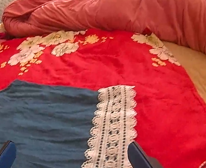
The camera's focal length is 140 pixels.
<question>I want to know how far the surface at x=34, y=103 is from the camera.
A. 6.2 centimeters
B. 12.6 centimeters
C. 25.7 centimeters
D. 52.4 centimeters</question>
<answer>C</answer>
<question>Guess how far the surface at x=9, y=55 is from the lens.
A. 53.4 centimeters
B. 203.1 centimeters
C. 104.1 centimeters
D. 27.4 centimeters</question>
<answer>A</answer>
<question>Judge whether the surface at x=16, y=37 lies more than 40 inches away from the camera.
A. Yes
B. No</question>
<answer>B</answer>
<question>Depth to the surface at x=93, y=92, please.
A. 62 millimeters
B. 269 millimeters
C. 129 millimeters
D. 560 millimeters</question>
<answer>B</answer>
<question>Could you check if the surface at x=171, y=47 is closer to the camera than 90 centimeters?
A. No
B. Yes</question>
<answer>B</answer>
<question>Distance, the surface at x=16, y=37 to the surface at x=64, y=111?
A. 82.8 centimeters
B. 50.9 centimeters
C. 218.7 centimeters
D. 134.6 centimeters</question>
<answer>A</answer>
